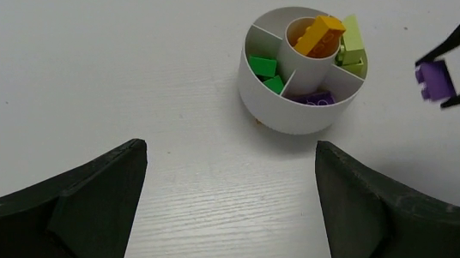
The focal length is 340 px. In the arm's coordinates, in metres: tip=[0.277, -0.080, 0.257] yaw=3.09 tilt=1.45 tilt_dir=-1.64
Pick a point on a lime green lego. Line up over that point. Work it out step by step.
Lime green lego: at (263, 67)
Where the gripper would land: (204, 247)
Offset right in the picture ≈ 0.051 m
Offset up in the picture ≈ 0.180 m
Picture right, in the arm's axes = (cos(yaw), sin(yaw)) = (cos(3.09), sin(3.09)) = (-0.999, 0.052)
Picture up, in the arm's axes = (-sin(yaw), cos(yaw)) = (-0.052, -0.999)
Move = offset right × picture right + offset up × picture up = 0.051 × (-0.999, 0.052) + 0.180 × (-0.052, -0.999) = (-0.060, -0.177) m
Target = tip + move = (0.277, -0.080) + (-0.060, -0.177) = (0.217, -0.257) m
Length of the move = √((-0.060)² + (-0.177)²) = 0.187 m
Lined up to begin with (within 0.02 m)? 0.187 ≥ 0.02, so no
